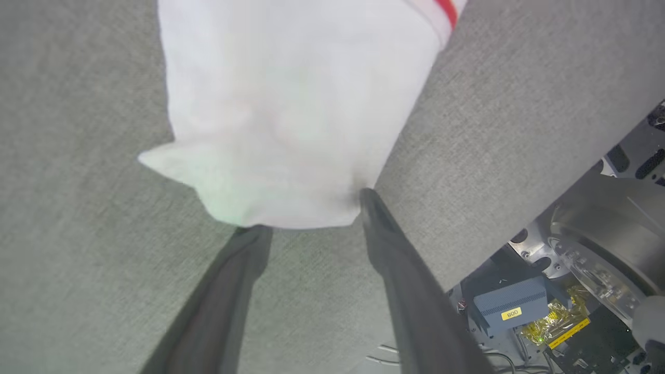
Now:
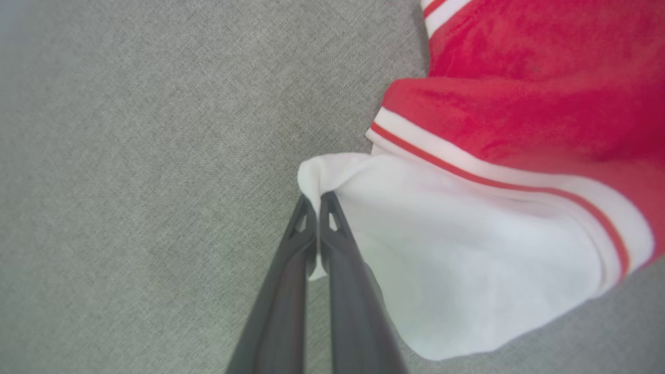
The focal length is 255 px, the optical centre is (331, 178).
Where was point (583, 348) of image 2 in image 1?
[435, 135]
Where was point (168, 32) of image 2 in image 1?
out of view
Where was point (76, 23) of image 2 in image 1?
out of view
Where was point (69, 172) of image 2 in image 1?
out of view
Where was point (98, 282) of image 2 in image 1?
out of view
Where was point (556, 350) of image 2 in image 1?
[399, 137]
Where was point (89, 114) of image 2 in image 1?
out of view
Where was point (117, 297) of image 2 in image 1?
out of view
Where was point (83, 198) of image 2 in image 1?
out of view
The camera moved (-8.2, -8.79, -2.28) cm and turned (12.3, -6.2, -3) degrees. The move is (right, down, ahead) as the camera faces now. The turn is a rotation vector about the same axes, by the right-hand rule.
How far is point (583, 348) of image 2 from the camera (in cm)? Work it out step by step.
In image 1: (435, 135)
Lens distortion: too large to triangulate
Depth ≈ 13.2 cm
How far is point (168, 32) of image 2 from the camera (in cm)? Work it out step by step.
In image 1: out of view, so can't triangulate
Depth ≈ 14.1 cm
